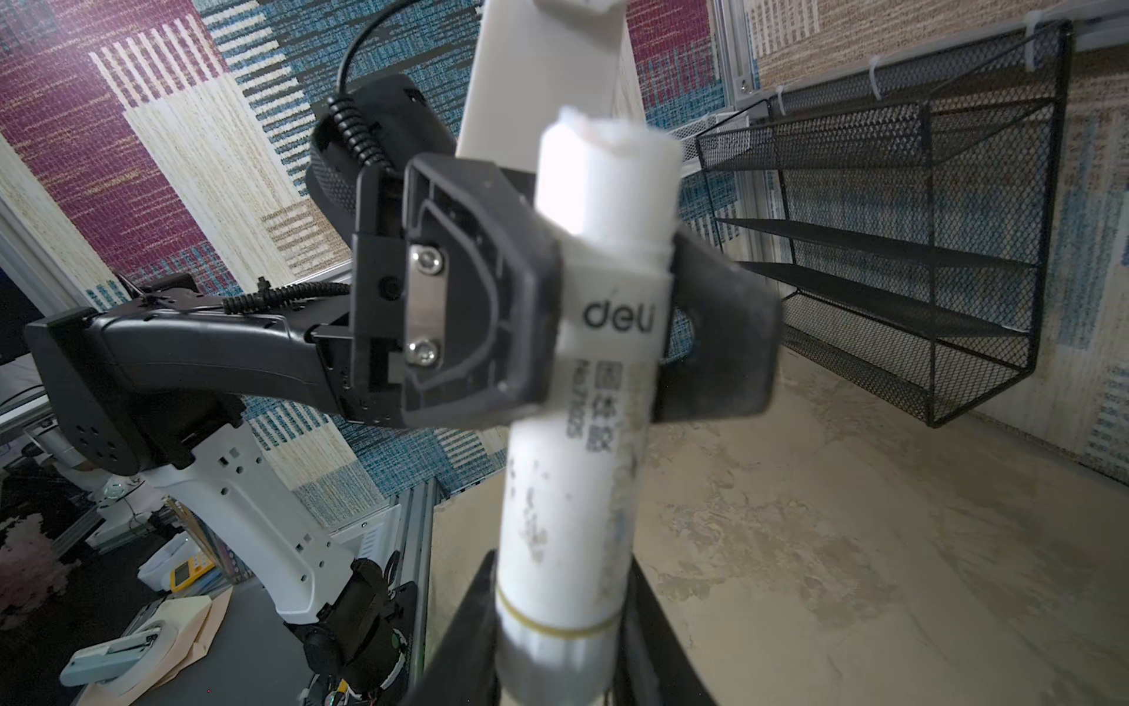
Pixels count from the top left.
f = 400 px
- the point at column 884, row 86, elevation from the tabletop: 368 millimeters
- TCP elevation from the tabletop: 351 millimeters
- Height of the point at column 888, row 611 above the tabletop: 0 millimeters
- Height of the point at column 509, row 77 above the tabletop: 453 millimeters
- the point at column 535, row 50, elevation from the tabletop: 456 millimeters
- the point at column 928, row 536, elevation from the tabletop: 0 millimeters
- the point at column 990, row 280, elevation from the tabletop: 164 millimeters
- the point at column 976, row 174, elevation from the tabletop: 263 millimeters
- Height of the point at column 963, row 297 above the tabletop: 140 millimeters
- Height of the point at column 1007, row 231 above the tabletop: 209 millimeters
